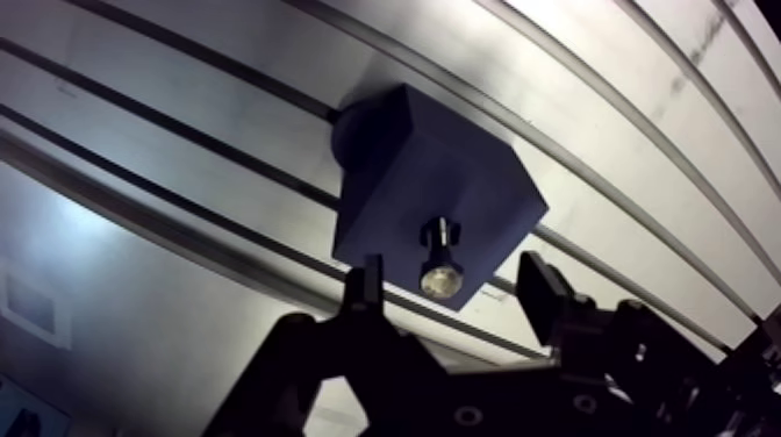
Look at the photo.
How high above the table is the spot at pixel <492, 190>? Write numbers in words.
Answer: Seven centimetres
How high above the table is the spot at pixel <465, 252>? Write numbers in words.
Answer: Seven centimetres
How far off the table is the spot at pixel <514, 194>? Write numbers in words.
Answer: Seven centimetres
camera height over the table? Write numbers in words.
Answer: Twenty-four centimetres
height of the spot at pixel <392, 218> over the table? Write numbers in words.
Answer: Seven centimetres
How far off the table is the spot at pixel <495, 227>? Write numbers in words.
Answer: Seven centimetres
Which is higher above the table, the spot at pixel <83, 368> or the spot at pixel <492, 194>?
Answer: The spot at pixel <492, 194>
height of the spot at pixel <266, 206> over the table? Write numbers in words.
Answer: Zero centimetres
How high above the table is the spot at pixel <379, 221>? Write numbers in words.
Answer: Seven centimetres
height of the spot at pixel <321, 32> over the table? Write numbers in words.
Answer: Zero centimetres
